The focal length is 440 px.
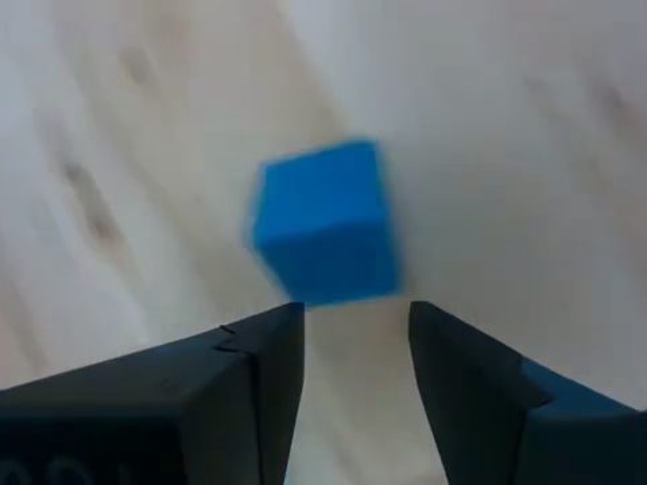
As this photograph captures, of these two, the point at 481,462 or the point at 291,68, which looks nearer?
the point at 481,462

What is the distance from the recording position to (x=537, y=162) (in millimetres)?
102

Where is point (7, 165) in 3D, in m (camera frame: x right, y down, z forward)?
(-0.108, -0.026, 0.146)

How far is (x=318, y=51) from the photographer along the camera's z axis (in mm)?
114

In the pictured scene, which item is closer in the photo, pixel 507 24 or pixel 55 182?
pixel 507 24

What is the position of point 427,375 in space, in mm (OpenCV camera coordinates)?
(22, 28, 92)

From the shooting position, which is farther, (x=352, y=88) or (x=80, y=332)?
(x=80, y=332)

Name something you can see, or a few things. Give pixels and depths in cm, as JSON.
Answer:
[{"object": "small cube", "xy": [325, 222], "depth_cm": 9.5}]

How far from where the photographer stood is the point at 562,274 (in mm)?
102

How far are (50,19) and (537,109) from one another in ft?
0.480

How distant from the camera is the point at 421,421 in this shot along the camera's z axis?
0.374 feet

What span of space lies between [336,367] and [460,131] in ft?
0.227

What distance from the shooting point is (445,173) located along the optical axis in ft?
0.354

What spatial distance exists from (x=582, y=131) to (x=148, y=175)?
0.116 metres

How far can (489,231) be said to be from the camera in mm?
106

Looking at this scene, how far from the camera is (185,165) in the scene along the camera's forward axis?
127 millimetres

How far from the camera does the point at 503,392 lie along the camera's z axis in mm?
63

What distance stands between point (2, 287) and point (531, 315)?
170mm
